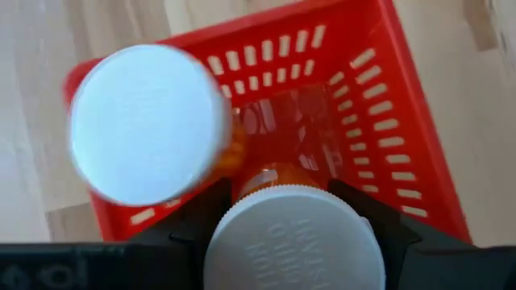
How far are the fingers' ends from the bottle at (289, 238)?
1.9 inches
